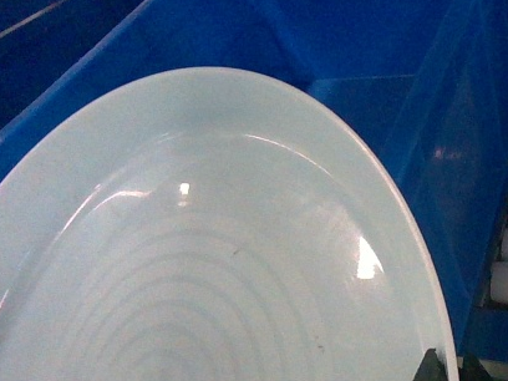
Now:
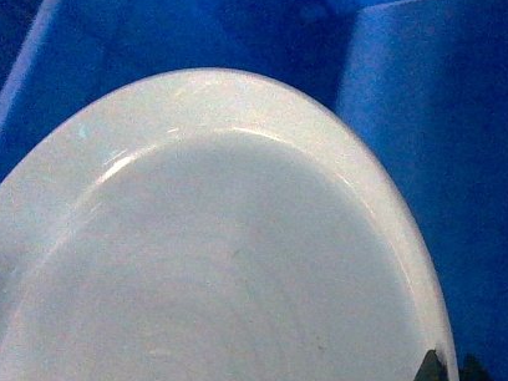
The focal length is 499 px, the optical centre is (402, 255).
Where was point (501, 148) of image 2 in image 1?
hidden
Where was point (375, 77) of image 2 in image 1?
hidden
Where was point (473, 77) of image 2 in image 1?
[368, 122]
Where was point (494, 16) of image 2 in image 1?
[388, 92]
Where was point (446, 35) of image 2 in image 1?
[359, 98]
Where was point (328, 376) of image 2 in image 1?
moved
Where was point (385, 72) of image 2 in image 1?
hidden
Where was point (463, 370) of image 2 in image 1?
on the gripper
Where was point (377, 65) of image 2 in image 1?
hidden
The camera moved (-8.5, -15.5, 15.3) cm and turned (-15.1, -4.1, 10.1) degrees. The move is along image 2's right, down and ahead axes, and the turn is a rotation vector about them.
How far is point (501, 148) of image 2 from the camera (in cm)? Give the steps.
Same point in image 1: hidden, so can't triangulate
Depth ≈ 30.8 cm
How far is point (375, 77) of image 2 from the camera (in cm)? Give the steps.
Same point in image 1: hidden, so can't triangulate
Depth ≈ 36.6 cm
